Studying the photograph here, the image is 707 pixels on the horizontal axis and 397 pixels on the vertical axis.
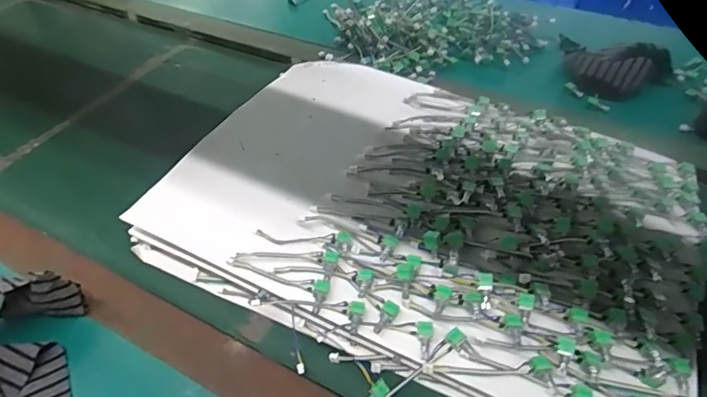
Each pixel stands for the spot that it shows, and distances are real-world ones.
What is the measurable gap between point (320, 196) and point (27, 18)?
83.1 centimetres

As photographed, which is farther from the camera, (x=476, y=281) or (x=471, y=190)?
(x=471, y=190)

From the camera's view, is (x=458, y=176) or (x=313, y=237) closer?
(x=313, y=237)

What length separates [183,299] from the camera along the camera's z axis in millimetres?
456

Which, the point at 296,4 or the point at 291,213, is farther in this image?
the point at 296,4

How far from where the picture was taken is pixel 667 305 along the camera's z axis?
399 millimetres

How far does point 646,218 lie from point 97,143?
25.72 inches

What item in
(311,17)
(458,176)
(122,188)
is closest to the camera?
(458,176)

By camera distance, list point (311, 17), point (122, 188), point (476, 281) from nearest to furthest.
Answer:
point (476, 281), point (122, 188), point (311, 17)

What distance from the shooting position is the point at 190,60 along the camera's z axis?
0.746m

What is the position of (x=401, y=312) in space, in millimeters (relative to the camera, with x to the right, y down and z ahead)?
(40, 95, 386)

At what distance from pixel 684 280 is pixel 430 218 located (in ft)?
0.752

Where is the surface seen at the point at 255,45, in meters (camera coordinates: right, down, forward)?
(-0.166, -0.260, 0.790)

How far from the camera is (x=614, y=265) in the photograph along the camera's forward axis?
0.407 m

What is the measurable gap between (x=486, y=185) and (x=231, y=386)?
30.1 cm

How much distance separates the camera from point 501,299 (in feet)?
1.254

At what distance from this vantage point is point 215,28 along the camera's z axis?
31.92 inches

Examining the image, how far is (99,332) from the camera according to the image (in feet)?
1.332

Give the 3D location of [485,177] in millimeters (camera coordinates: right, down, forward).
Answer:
(137, -22, 481)

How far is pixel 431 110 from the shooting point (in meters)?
0.568

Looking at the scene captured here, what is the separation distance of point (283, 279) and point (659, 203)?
0.379 m

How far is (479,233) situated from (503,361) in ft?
0.383

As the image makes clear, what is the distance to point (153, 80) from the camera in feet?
2.335
